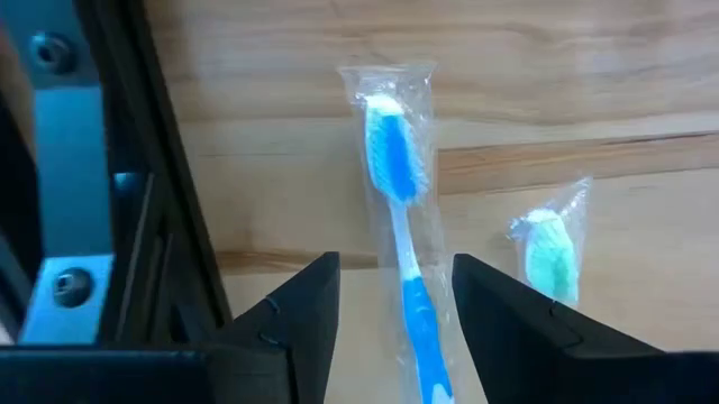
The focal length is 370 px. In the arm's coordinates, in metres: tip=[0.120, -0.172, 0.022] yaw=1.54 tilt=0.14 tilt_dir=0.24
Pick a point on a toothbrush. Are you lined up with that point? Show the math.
Toothbrush: at (396, 167)
Going straight down, the gripper lands at: (388, 228)
Offset right in the image ≈ 0.001 m
Offset up in the image ≈ 0.025 m
Image right, in the arm's axes = (cos(yaw), sin(yaw)) = (cos(1.54), sin(1.54)) = (0.031, 1.000)
Image up, in the arm's axes = (-sin(yaw), cos(yaw)) = (-1.000, 0.031)
Move = offset right × image right + offset up × image up = 0.001 × (0.031, 1.000) + 0.025 × (-1.000, 0.031) = (-0.025, 0.002) m
Target = tip + move = (0.120, -0.172) + (-0.025, 0.002) = (0.095, -0.170) m
Length of the move = √((-0.025)² + 0.002²) = 0.025 m
Lined up (within 0.02 m)? 0.025 ≥ 0.02, so no
